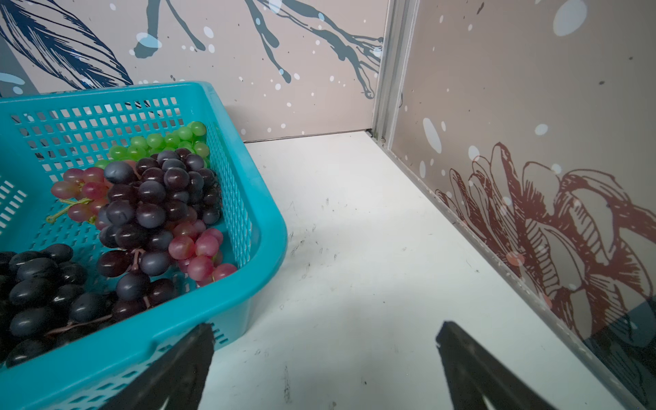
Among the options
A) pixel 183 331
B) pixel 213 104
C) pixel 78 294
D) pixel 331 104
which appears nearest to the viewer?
pixel 183 331

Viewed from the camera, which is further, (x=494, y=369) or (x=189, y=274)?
(x=189, y=274)

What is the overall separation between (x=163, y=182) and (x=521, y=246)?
15.14 inches

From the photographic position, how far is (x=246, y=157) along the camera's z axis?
0.597 ft

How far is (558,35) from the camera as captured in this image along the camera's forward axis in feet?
0.645

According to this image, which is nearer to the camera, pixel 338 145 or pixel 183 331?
pixel 183 331

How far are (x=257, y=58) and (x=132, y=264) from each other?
0.354 meters

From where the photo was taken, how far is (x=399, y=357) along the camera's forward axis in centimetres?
17.6

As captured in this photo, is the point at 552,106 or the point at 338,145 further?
the point at 338,145

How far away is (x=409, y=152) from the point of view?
456 mm

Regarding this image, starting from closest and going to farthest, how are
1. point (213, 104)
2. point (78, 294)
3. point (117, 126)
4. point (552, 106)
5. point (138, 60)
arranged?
point (78, 294)
point (552, 106)
point (213, 104)
point (117, 126)
point (138, 60)

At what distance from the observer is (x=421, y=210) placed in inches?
11.88

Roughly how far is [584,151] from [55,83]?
2.154ft

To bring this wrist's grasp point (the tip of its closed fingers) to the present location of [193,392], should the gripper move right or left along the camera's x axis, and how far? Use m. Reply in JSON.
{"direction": "left", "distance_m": 0.048}

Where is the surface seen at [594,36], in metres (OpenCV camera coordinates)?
(0.206, -0.119, 0.176)

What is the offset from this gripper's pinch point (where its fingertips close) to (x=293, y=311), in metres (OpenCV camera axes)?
(-0.028, 0.036, 0.102)

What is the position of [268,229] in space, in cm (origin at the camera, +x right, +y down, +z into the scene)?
(-3.1, 1.3, 12.3)

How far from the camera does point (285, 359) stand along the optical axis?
17.2 centimetres

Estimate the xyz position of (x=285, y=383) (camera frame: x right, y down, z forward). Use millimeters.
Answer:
(-28, 118, 162)

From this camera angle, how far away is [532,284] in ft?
0.883

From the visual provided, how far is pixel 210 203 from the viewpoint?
0.799 ft

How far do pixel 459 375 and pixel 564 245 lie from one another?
9.29 inches

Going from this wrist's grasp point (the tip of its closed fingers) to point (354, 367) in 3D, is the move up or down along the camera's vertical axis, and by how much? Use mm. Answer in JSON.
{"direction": "down", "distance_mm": 63}

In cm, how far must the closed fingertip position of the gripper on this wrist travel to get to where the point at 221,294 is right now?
4.8

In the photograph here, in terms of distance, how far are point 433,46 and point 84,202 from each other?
48.0cm

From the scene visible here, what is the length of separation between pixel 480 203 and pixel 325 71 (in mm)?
338

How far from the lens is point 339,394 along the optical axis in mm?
158
